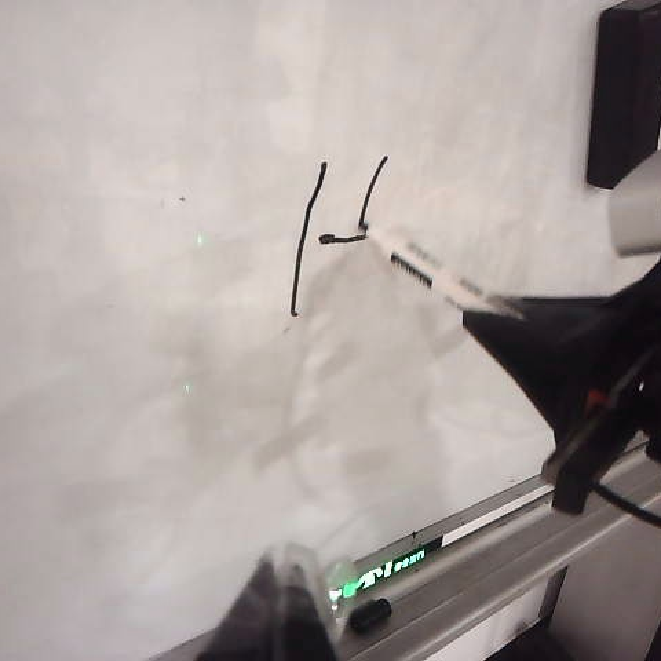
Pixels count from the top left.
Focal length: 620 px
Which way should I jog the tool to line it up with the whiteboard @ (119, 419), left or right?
Left
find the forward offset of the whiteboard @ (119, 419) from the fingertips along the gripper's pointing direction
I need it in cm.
18.4 centimetres
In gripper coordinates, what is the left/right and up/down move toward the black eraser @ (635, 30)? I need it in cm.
Right: 19.3 centimetres, up: 5.4 centimetres
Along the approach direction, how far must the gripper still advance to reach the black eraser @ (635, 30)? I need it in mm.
372 millimetres
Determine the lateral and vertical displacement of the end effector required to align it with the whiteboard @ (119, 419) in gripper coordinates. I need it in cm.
Left: 10.0 centimetres, down: 10.8 centimetres
